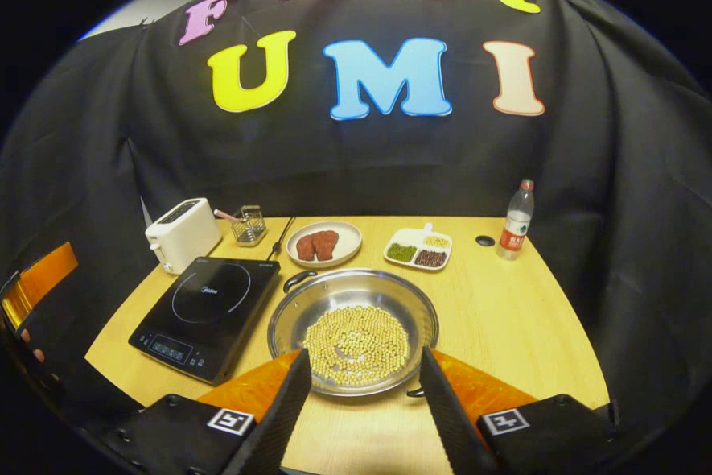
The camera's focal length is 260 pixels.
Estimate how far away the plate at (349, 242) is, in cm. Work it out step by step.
Actual size ≈ 20.6 cm
Edges: (287, 251), (361, 238)
Size in the image = √((361 − 287)² + (251 − 238)²) = 75 px
Depth = focal length × actual size ÷ size in the image = 260 × 20.6 ÷ 75 = 71.4 cm
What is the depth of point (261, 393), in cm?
9.0
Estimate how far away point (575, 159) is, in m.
0.59
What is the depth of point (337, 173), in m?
0.77
